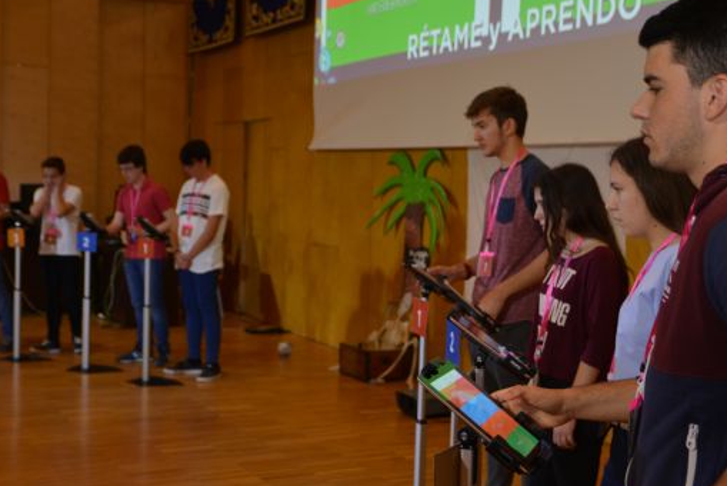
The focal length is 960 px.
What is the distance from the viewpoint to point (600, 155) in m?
4.68

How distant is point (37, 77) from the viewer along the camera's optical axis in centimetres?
980

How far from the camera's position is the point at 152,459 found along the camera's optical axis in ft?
14.3

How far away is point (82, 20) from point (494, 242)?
768cm

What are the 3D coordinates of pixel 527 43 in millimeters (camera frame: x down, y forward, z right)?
(-845, 4073, 697)

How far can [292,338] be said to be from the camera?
26.8ft

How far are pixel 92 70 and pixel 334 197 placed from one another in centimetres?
374

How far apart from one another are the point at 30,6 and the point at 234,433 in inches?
257

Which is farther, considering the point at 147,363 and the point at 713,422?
the point at 147,363

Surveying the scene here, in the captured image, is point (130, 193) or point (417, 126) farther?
point (130, 193)

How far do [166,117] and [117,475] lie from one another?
679 centimetres

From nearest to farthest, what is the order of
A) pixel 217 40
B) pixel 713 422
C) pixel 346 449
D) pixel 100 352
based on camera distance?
pixel 713 422 → pixel 346 449 → pixel 100 352 → pixel 217 40

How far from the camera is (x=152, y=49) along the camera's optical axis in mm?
10310

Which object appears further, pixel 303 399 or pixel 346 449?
pixel 303 399

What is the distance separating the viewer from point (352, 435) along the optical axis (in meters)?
4.92

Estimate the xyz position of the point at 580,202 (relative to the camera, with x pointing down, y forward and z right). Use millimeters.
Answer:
(-107, 2520, 572)

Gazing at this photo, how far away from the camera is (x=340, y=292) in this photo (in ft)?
25.2

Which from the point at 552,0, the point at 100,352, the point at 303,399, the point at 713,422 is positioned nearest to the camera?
the point at 713,422

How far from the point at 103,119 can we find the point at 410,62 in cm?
599

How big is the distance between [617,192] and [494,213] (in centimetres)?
130

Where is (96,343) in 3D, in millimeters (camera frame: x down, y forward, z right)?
(792, 7495, -2101)

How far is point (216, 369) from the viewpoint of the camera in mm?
6214

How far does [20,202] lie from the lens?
848cm
